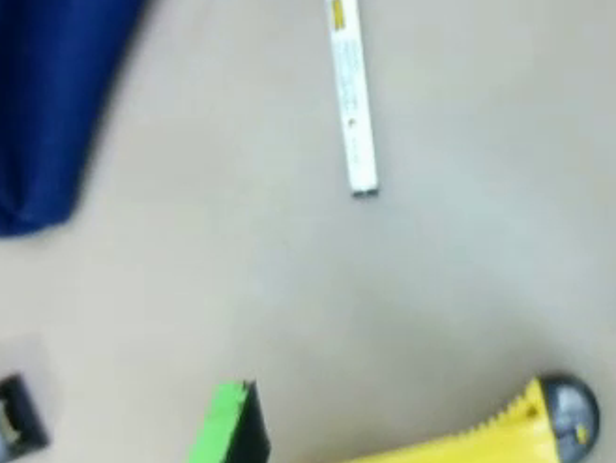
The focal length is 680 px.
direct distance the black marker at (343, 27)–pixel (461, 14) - 4.7 cm
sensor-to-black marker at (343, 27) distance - 24.8 cm
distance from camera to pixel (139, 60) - 25.9 cm
